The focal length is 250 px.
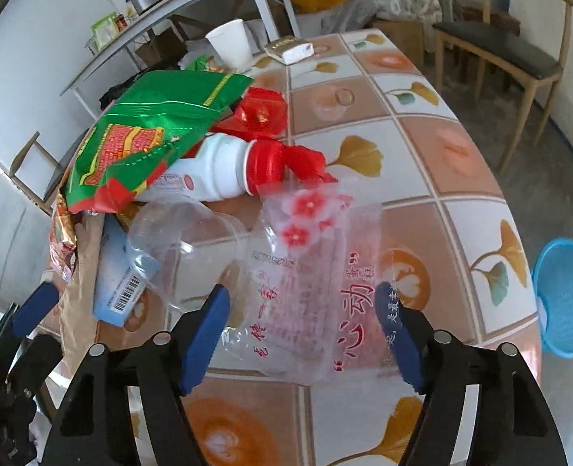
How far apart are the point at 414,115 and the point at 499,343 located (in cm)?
21.7

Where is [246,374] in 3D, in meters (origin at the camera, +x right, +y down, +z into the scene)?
(-0.026, 0.088, 0.138)

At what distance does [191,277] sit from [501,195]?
259 millimetres

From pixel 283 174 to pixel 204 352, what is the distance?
0.451 feet

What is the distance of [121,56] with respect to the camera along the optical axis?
1.294 meters

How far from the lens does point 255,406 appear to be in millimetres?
126

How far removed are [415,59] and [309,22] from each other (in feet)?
2.255

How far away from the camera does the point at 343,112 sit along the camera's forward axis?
237mm

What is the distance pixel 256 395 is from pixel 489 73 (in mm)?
1742

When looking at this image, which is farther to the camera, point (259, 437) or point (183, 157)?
point (183, 157)

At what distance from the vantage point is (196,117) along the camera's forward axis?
0.169 metres

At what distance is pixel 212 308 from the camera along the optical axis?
93mm

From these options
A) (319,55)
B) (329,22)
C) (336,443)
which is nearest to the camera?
(336,443)

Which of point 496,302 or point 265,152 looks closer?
point 496,302

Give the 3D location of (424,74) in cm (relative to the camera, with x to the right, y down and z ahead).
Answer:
(71.1, -83.7, 98.2)

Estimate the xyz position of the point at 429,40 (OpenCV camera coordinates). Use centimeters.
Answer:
(81.4, -113.1, 96.3)

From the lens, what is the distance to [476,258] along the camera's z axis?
0.128 m

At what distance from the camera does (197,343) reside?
0.253 ft

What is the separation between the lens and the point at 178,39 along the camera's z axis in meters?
1.493

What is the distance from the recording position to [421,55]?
0.994 metres

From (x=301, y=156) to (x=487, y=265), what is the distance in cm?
15.3

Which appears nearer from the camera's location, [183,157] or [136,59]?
[183,157]

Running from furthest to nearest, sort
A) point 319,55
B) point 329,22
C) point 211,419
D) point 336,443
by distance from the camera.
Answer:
point 329,22
point 319,55
point 211,419
point 336,443
